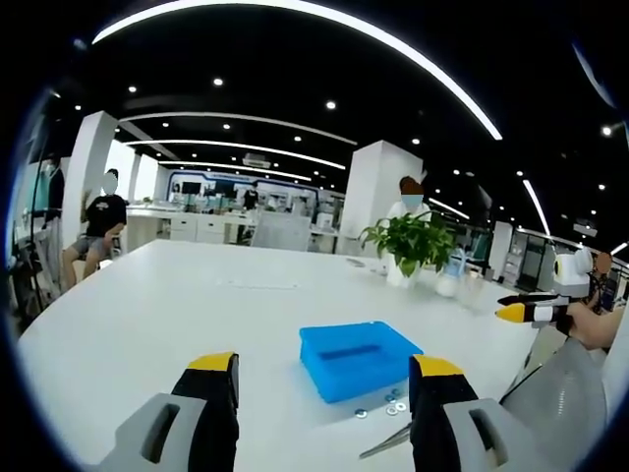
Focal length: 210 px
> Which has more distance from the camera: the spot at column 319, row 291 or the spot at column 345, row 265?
spot at column 345, row 265
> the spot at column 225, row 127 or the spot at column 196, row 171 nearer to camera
spot at column 225, row 127
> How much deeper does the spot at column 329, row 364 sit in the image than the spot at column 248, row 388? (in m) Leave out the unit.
0.084
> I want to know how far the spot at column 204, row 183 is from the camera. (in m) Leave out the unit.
4.616
